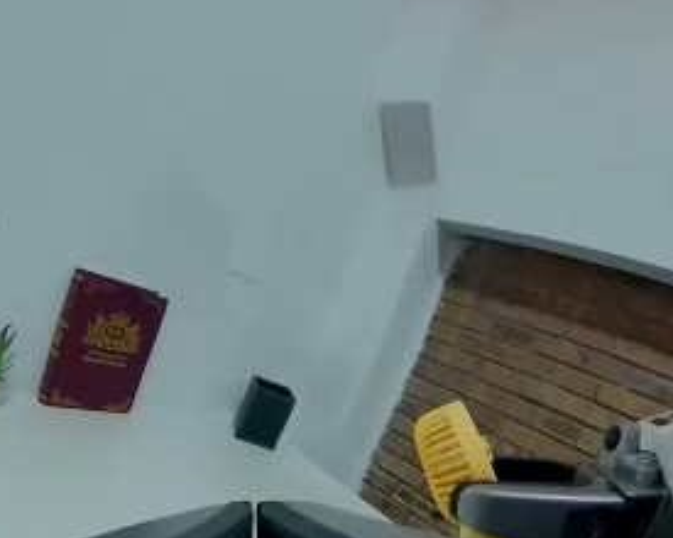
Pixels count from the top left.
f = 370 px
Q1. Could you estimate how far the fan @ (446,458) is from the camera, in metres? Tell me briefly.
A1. It's 0.205 m away.

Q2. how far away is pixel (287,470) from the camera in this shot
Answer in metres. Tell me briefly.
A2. 0.613 m, roughly.

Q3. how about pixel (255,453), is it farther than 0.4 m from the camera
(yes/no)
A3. yes

